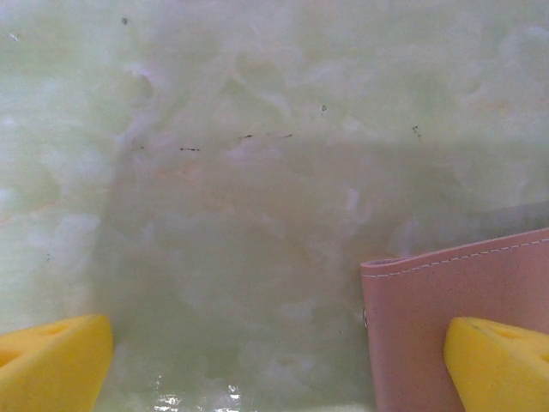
Does pixel <389, 130> fall at a range of less than 0.048 m from the camera?
no
Does pixel <196, 193> fall at a range of less than 0.2 m from the camera?
yes
Does pixel <473, 236> fall at a range of less than 0.06 m from the camera?
no
Does pixel <528, 251> fall at a range of less than 0.05 m from the camera?
no
Does pixel <349, 309> fall at a range of less than 0.2 m from the camera?
yes
Does pixel <431, 342> fall at a range of less than 0.2 m from the camera?
yes
Taking depth into account, what's the distance between pixel <196, 193> and pixel <528, 251>, in m? Roughly is fine. Reply in plain English.
They're about 0.10 m apart.
What's the distance to pixel <254, 61> from the camera position, in m? Roughly is fine. Reply in plain English.
0.10 m, roughly.
